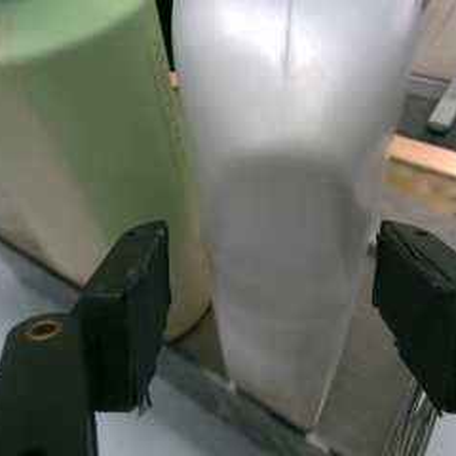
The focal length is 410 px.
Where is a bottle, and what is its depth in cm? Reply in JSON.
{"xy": [42, 71], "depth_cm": 11.2}
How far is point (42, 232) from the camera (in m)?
0.169
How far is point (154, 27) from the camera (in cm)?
13.5
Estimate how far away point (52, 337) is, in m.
0.065
